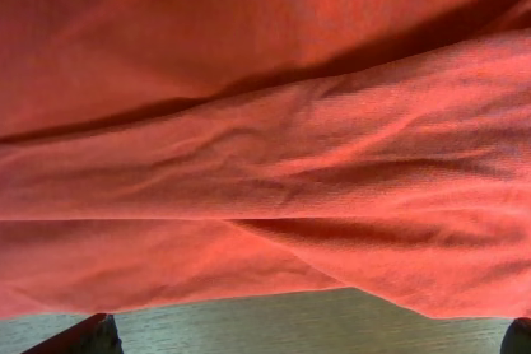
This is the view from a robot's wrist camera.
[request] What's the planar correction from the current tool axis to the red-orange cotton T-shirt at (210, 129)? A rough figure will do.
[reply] Left 48 millimeters; up 14 millimeters.
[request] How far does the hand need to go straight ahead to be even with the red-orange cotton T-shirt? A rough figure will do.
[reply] 117 millimeters.
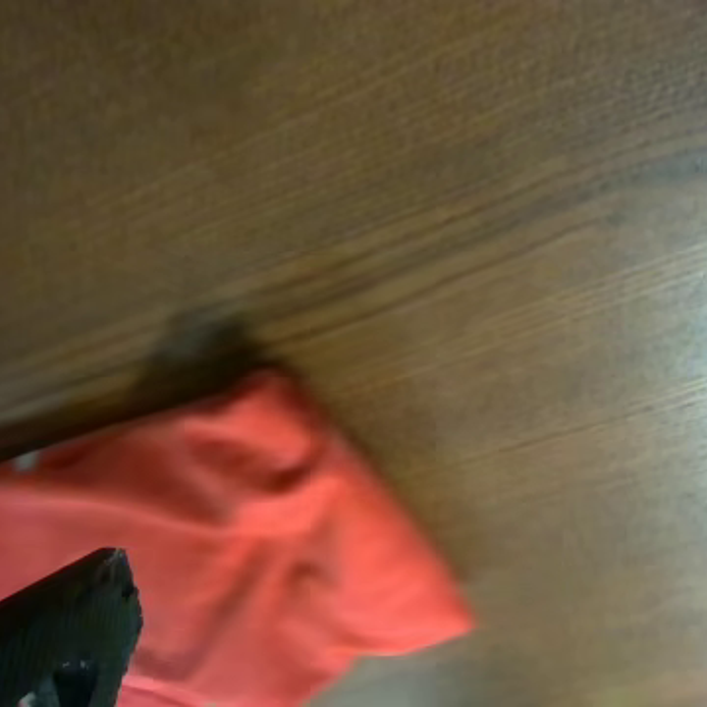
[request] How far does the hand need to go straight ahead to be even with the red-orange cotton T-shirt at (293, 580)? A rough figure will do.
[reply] 145 millimeters.
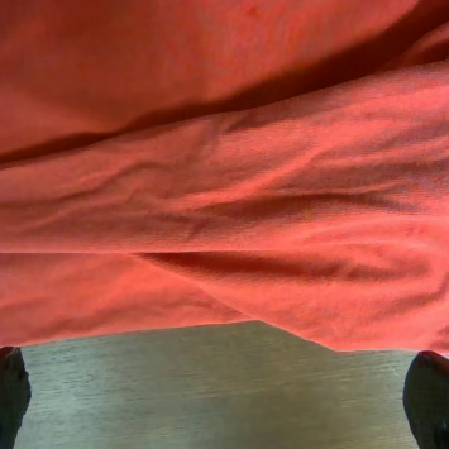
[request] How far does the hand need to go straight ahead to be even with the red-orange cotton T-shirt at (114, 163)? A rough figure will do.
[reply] 117 millimeters.
